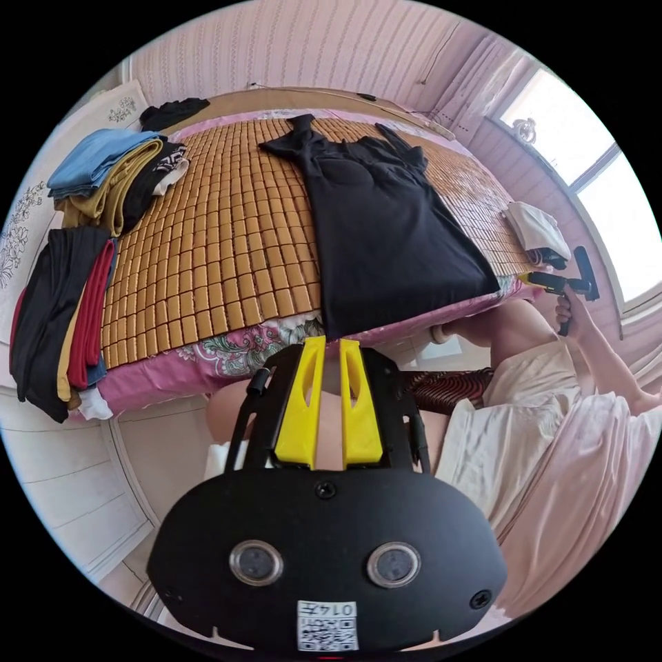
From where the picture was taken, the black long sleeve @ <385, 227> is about 36.7 cm away.
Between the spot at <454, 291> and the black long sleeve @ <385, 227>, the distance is 21.1 cm.
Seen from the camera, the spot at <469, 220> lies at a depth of 49.0 cm.
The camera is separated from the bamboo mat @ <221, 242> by 30.2 cm.
